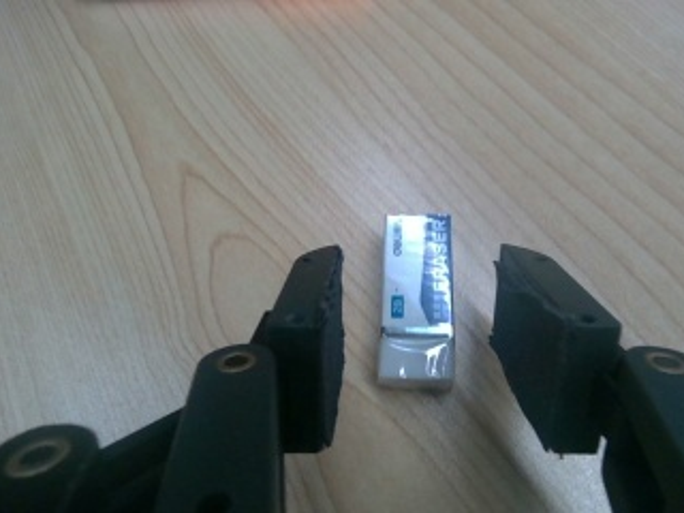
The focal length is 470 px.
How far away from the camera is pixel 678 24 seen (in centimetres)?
15.2

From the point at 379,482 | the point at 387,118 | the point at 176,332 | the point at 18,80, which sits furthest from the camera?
the point at 18,80

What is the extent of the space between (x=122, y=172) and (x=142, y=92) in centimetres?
3.5

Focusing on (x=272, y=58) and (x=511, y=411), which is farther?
(x=272, y=58)

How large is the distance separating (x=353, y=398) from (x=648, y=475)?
0.223ft

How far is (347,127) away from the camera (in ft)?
0.499

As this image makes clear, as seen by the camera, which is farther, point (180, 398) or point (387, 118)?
point (387, 118)

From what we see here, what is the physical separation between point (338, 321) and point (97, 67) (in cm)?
15.5

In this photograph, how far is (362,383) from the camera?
115mm

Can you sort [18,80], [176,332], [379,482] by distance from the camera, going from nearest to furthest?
1. [379,482]
2. [176,332]
3. [18,80]

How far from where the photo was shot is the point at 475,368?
11.2 centimetres

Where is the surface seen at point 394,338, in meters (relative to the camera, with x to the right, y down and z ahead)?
(0.012, 0.019, 0.108)

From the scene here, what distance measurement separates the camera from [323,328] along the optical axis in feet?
0.237

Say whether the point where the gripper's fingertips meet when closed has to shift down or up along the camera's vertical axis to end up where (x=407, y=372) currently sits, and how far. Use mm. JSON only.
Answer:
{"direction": "down", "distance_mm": 20}

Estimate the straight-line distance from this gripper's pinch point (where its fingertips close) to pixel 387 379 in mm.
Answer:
24

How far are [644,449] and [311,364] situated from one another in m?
0.046

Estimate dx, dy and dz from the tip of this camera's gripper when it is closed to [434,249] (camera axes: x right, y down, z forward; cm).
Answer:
(0.6, -0.8, 0.5)

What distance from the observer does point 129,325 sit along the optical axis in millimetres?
131

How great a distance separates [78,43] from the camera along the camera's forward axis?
189 mm

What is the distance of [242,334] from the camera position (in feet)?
0.412

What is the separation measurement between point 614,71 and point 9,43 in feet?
0.750

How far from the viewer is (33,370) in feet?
0.426

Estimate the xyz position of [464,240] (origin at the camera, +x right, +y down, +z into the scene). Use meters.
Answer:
(0.035, -0.004, 0.128)

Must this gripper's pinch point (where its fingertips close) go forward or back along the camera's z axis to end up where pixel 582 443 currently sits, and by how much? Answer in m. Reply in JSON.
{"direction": "back", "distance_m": 0.039}

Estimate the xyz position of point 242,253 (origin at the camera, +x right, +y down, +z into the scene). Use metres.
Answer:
(-0.028, -0.001, 0.136)

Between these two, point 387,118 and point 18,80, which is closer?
point 387,118

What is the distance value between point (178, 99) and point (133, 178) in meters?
0.034
